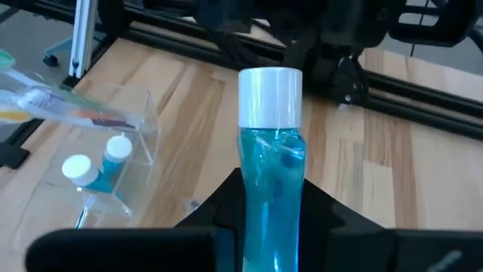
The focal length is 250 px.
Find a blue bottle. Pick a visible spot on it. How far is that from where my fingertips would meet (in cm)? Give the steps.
Where the fingertips would meet: pixel (265, 178), depth ≈ 10.9 cm
Blue bottle: pixel (269, 166), depth ≈ 8.0 cm
Ahead = object depth - fingertip depth = 8.0 - 10.9 = -2.9 cm
Right of the fingertips ≈ -0.1 cm
Down from the fingertips ≈ -0.9 cm
Total distance = sqrt(ahead^2 + right^2 + down^2) = sqrt((-2.9)^2 + (-0.1)^2 + (-0.9)^2) = 3.0 cm
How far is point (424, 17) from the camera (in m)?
0.13
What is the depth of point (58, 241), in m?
0.04
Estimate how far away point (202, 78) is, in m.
0.41
